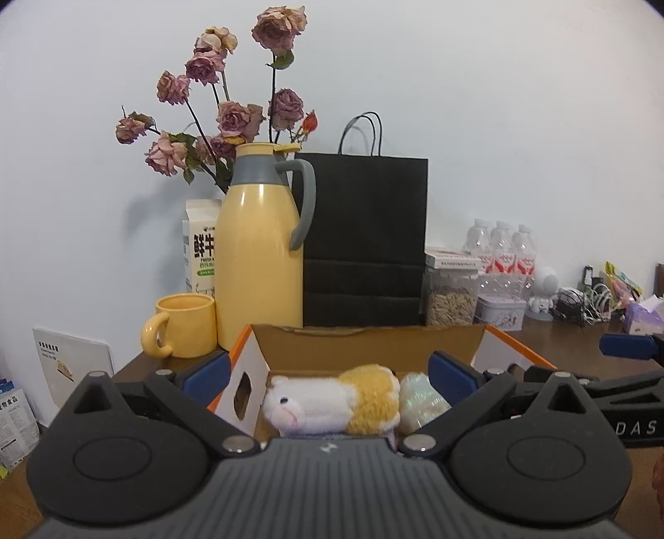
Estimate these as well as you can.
Compute the depth of the spot at (421, 369) in camera coordinates. Use mm.
Answer:
400 millimeters
Compute the depth of the spot at (466, 152) in camera coordinates. Use mm.
Answer:
628 millimeters
Compute the depth of the spot at (219, 220) in camera coordinates. Use mm.
Answer:
423 millimeters
